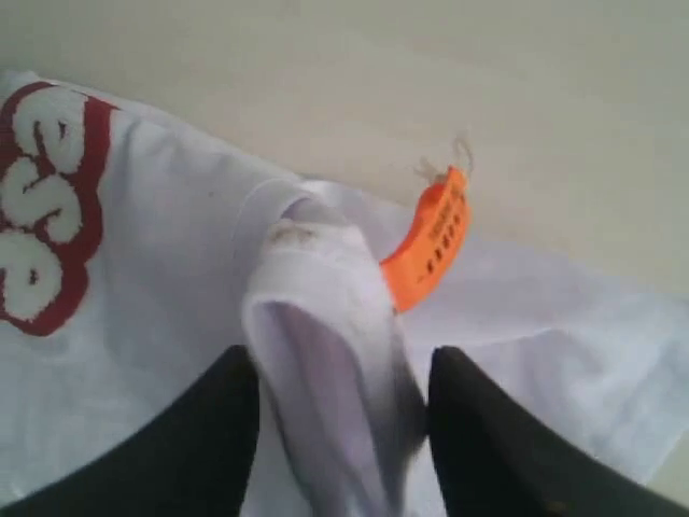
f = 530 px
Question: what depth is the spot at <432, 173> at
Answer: Estimated at 26.0 cm.

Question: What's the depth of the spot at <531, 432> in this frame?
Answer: 8.2 cm or so.

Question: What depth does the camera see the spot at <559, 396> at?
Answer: Around 23.9 cm.

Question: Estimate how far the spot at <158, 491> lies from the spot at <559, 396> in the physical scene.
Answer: Somewhere around 21.4 cm.

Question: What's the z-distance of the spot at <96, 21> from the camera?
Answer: It's 30.4 cm away.

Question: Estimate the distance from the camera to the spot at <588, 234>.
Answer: Somewhere near 24.4 cm.

